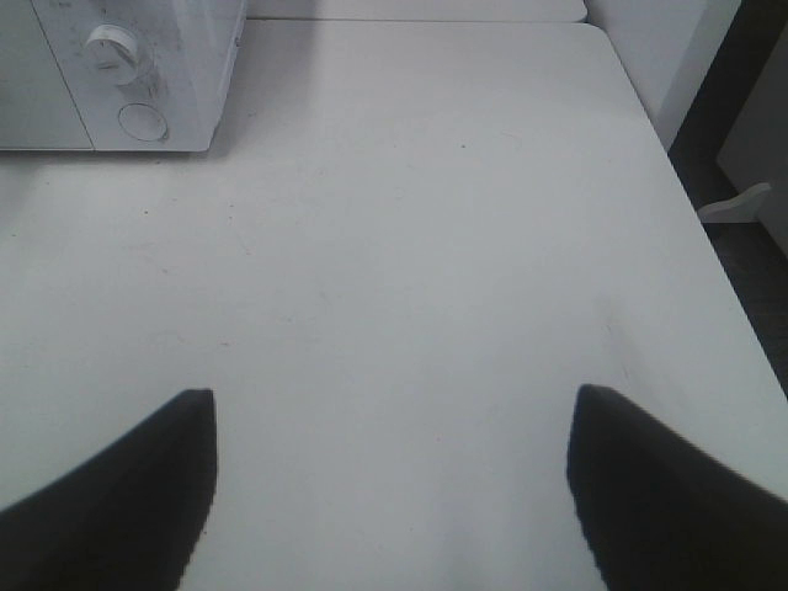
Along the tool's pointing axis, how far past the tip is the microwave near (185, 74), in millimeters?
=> 378 millimeters.
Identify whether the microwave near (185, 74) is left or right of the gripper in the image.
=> Left.
